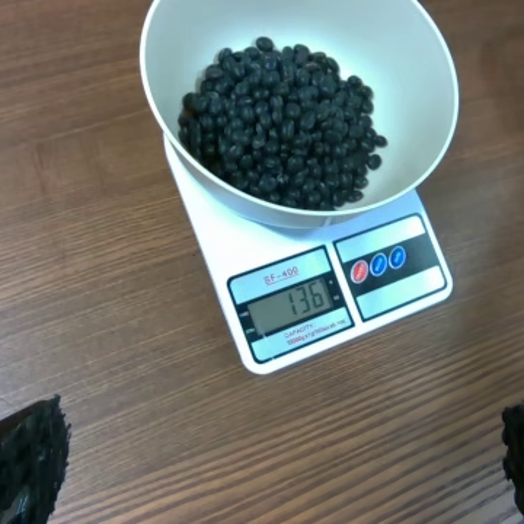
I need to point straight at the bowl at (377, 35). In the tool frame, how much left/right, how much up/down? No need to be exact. The alignment correction needed for the bowl at (377, 35) in the gripper frame is 5 cm right and 7 cm up.
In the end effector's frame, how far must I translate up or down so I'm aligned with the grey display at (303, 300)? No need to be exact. The gripper's vertical error to the grey display at (303, 300), expressed in its own frame, is 8 cm down.
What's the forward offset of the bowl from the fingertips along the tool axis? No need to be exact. In the gripper's forward direction, the gap from the tips to the bowl measures 26 cm.
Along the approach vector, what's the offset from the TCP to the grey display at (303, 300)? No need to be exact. Along the gripper's pointing direction, the grey display at (303, 300) lies ahead of the fingertips by 18 cm.
